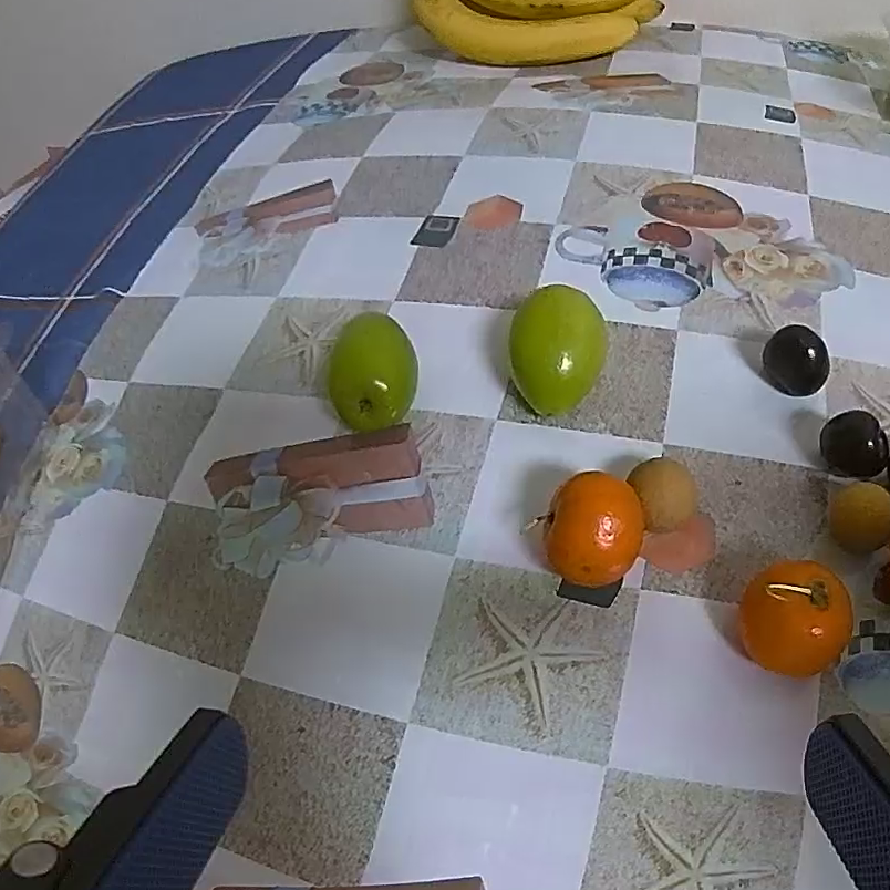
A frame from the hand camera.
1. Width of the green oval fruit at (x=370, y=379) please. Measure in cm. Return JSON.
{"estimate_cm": 3.5}
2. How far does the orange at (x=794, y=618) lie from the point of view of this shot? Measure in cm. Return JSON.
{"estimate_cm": 19.0}
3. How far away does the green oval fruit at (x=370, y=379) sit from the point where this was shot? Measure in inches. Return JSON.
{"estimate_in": 9.9}
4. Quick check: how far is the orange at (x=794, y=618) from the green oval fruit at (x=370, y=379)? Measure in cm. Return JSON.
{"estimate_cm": 17.2}
